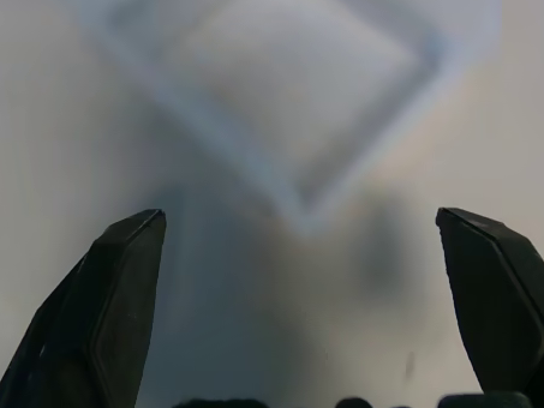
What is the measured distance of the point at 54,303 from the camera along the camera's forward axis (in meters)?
0.084

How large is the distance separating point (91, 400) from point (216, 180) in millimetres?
106

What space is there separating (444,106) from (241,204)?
0.087m

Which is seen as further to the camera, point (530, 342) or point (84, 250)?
point (84, 250)

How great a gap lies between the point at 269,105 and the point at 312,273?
6.9 cm

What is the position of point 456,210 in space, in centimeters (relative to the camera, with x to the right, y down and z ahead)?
(4.8, 0.2, 12.3)

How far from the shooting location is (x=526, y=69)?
0.187m

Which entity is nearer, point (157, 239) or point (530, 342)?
point (530, 342)

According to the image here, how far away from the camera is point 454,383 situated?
5.83 inches

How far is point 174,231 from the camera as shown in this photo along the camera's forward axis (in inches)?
6.73

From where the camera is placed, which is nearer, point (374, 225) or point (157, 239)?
point (157, 239)

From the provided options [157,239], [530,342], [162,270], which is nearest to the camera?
[530,342]

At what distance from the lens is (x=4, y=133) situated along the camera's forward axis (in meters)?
0.189

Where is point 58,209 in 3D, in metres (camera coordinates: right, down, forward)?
(-0.080, 0.002, 0.176)

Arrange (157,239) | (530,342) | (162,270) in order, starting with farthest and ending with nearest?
(162,270), (157,239), (530,342)

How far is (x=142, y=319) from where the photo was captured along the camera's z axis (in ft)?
0.339

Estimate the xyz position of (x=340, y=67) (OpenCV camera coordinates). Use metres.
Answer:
(0.028, -0.056, 0.193)

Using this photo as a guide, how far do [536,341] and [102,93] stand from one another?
0.175 m

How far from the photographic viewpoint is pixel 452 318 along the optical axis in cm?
15.5

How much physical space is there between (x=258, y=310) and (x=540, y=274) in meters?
0.092

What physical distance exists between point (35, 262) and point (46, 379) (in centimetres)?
11.1

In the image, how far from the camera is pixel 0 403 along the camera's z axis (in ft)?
0.220

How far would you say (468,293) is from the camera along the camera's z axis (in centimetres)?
10.9
